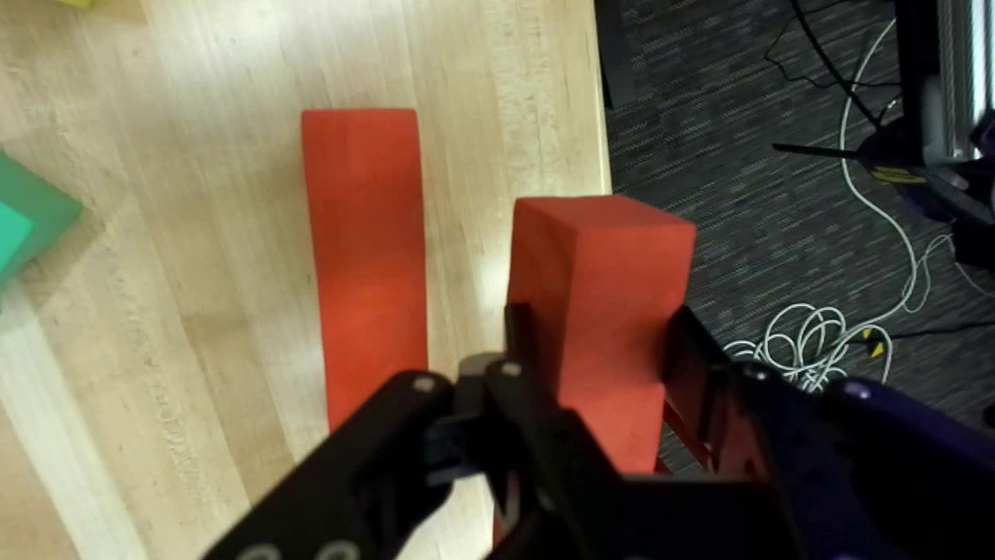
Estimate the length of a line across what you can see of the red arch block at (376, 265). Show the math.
Physical size ≈ 3.5 cm
Endpoints: (315, 271), (424, 261)
Size in pixels = sqrt((424 - 315)^2 + (271 - 261)^2) = 109 px
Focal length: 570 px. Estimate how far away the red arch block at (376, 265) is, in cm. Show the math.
Distance = focal length * physical size / size in pixels = 570 * 3.5 / 109 = 18.3 cm
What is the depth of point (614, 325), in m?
0.153
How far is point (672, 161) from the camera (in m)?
1.370
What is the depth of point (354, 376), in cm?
19.7
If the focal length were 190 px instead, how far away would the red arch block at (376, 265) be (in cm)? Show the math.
Distance = focal length * physical size / size in pixels = 190 * 3.5 / 109 = 6.1 cm
